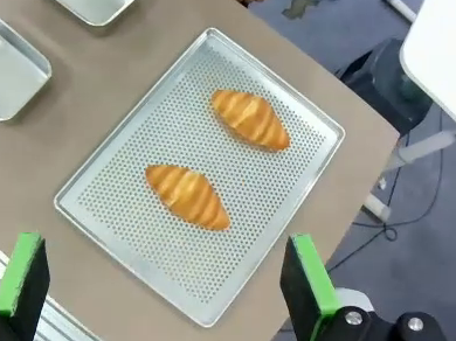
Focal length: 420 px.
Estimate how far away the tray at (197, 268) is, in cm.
67.2
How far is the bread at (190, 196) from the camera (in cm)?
62.5
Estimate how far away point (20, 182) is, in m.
0.63
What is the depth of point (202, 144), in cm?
67.7
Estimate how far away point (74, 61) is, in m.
0.70
